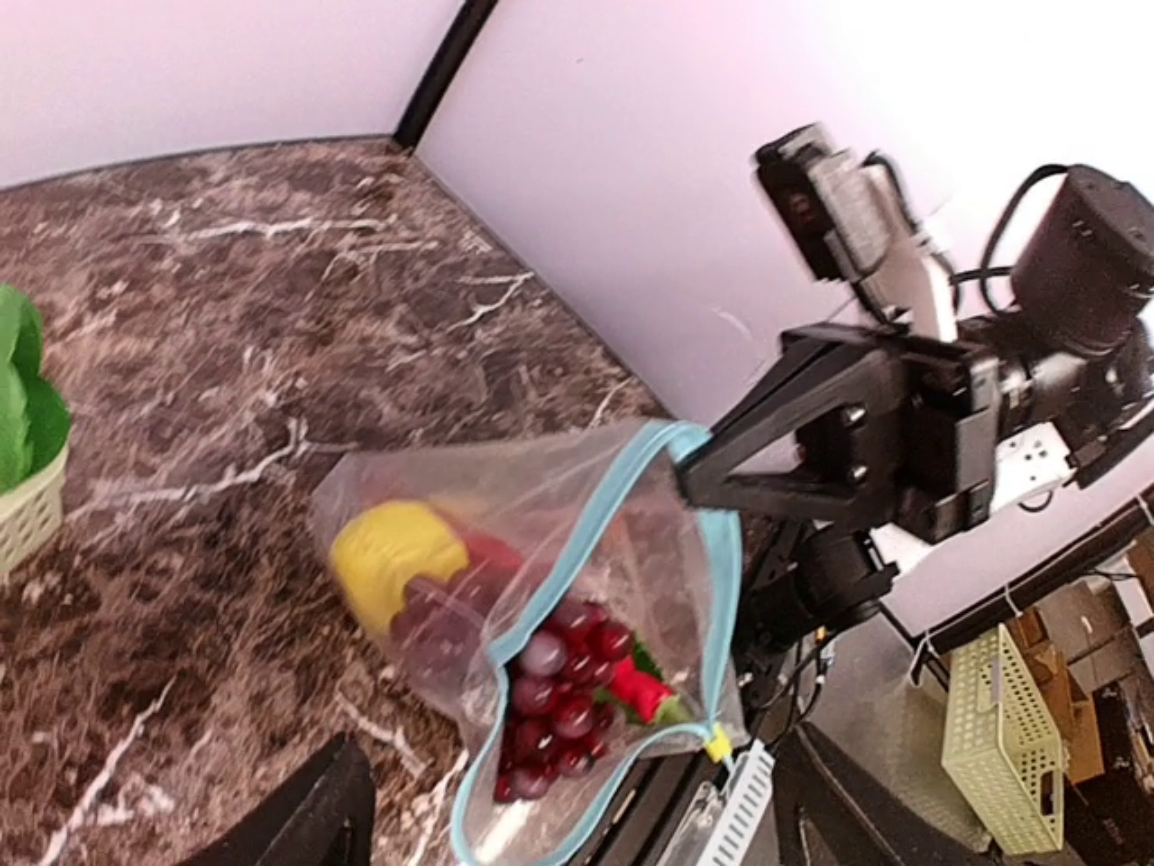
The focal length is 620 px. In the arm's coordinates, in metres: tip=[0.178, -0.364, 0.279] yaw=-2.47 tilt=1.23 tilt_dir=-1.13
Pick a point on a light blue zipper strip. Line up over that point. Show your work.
Light blue zipper strip: pixel (678, 437)
Spot straight below the gripper: (293, 832)
Gap right in the picture: about 0.055 m
Gap up in the picture: about 0.114 m
Picture right, in the arm's axes = (cos(yaw), sin(yaw)) = (cos(-2.47), sin(-2.47)) = (-0.783, -0.622)
Picture up, in the arm's axes = (-sin(yaw), cos(yaw)) = (0.622, -0.783)
Move = gap right * picture right + gap up * picture up = 0.055 * (-0.783, -0.622) + 0.114 * (0.622, -0.783) = (0.028, -0.123) m
Target = tip + move = (0.178, -0.364) + (0.028, -0.123) = (0.206, -0.487) m
Length of the move = sqrt(0.028^2 + (-0.123)^2) = 0.126 m
Lined up before moving (within 0.02 m)? 0.126 >= 0.02, so no
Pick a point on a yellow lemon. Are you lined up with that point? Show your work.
Yellow lemon: pixel (393, 542)
Spot straight below the gripper: (293, 832)
Gap right in the picture: about 0.009 m
Gap up in the picture: about 0.143 m
Picture right, in the arm's axes = (cos(yaw), sin(yaw)) = (cos(-2.47), sin(-2.47)) = (-0.783, -0.622)
Picture up, in the arm's axes = (-sin(yaw), cos(yaw)) = (0.622, -0.783)
Move = gap right * picture right + gap up * picture up = 0.009 * (-0.783, -0.622) + 0.143 * (0.622, -0.783) = (0.082, -0.118) m
Target = tip + move = (0.178, -0.364) + (0.082, -0.118) = (0.260, -0.482) m
Length of the move = sqrt(0.082^2 + (-0.118)^2) = 0.144 m
Lined up (within 0.02 m)? 0.144 >= 0.02, so no
